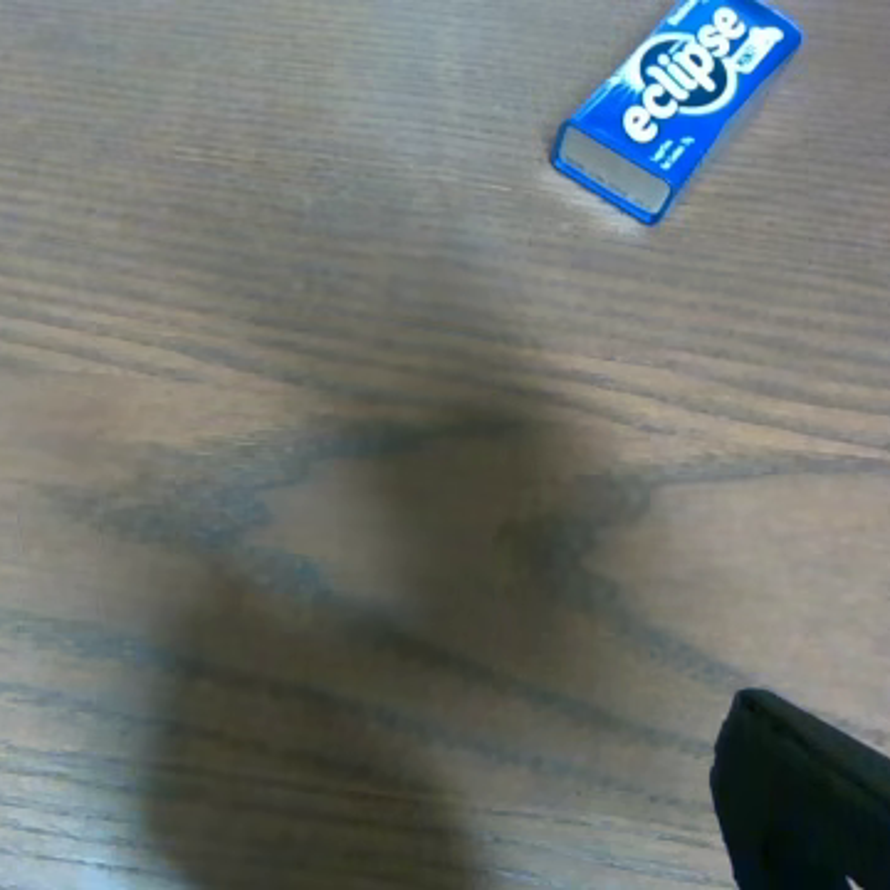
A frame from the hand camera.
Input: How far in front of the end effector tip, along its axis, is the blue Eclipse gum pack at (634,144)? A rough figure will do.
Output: Looks like 17 centimetres.
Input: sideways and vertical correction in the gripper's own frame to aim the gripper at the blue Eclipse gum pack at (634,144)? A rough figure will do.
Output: It's 8 centimetres to the right and 5 centimetres up in the gripper's frame.
